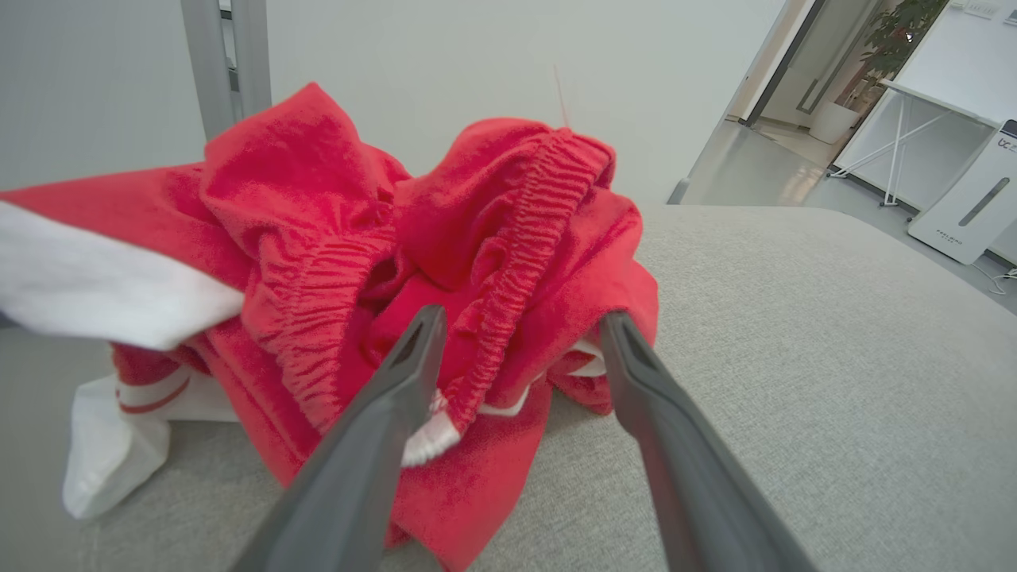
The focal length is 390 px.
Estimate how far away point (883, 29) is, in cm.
313.3
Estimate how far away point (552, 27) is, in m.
0.597
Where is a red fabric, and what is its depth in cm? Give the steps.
Position in the image: (347, 243)
Edges: (225, 389), (499, 119)
Span in pixels = √((499 - 225)² + (389 - 119)²) = 385 px
Physical span ≈ 11.0 cm
Depth = focal length × physical span / span in pixels = 390 × 11.0 / 385 = 11.1 cm
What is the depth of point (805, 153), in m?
3.346
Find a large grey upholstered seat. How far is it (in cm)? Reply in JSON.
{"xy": [838, 352], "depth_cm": 30.5}
